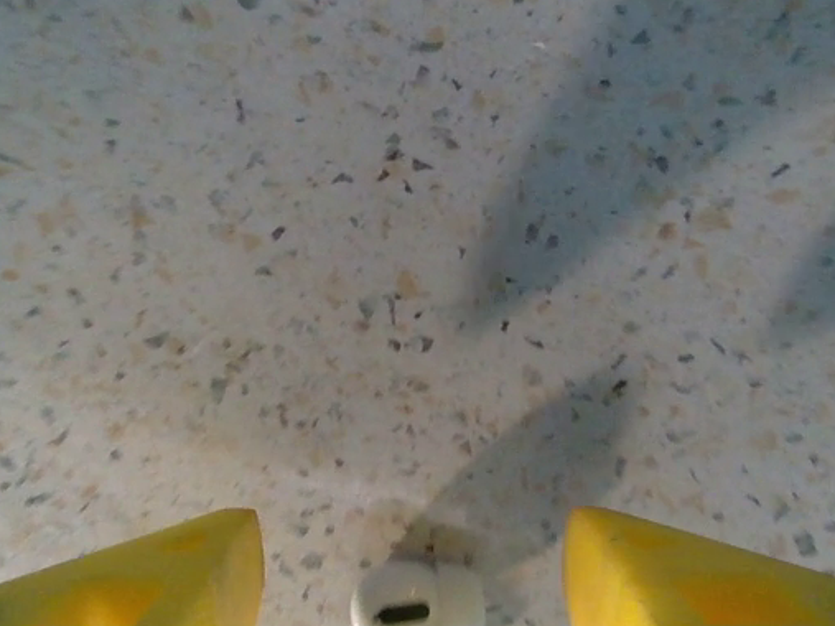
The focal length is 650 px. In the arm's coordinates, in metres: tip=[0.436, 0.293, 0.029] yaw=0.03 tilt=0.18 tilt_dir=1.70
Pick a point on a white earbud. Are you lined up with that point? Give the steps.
White earbud: at (417, 613)
Spot straight below the gripper: (413, 488)
Error right in the image ≈ 0.000 m
Error up in the image ≈ -0.021 m
Image right, in the arm's axes = (cos(yaw), sin(yaw)) = (cos(0.03), sin(0.03)) = (1.000, 0.030)
Image up, in the arm's axes = (-sin(yaw), cos(yaw)) = (-0.030, 1.000)
Move = error right * image right + error up * image up = 0.000 * (1.000, 0.030) + (-0.021) * (-0.030, 1.000) = (0.001, -0.021) m
New position = tip + move = (0.436, 0.293) + (0.001, -0.021) = (0.437, 0.272) m
Length of the move = sqrt(0.001^2 + (-0.021)^2) = 0.021 m
Lined up (within 0.02 m)? 0.021 >= 0.02, so no
